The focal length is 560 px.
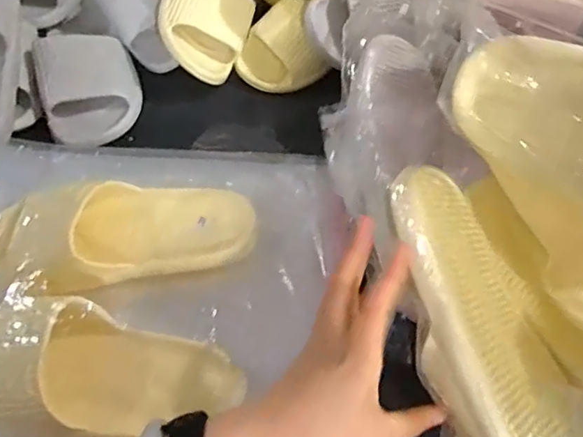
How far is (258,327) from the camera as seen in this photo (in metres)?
0.523

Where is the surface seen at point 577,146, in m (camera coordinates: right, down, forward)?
(0.181, -0.045, 0.333)

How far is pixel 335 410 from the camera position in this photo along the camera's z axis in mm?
358

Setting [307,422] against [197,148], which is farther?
[197,148]

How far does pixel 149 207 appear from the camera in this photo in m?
0.563

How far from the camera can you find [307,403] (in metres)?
0.359

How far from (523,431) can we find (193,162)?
0.393m

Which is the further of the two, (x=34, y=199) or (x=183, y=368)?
(x=34, y=199)

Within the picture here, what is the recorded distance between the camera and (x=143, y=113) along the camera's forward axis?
711mm

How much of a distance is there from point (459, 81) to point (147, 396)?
35.1 centimetres

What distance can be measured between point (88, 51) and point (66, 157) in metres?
0.162

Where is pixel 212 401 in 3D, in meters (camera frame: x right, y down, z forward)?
(-0.063, 0.149, 0.475)

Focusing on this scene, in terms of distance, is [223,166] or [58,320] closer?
[58,320]

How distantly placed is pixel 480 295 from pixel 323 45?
0.398 meters

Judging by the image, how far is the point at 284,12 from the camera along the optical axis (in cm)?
69.6

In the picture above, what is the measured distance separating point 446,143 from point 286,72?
261mm

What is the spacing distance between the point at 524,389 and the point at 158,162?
40.6cm

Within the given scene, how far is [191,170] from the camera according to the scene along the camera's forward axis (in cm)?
58.2

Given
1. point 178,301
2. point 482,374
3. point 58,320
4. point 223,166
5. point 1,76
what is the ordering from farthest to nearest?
point 1,76 → point 223,166 → point 178,301 → point 58,320 → point 482,374

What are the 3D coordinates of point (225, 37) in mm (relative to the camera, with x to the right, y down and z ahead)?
(-82, -232, 704)

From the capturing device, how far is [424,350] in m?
0.386

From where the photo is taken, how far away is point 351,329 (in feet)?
1.172

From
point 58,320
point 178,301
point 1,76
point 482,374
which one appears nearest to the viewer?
point 482,374
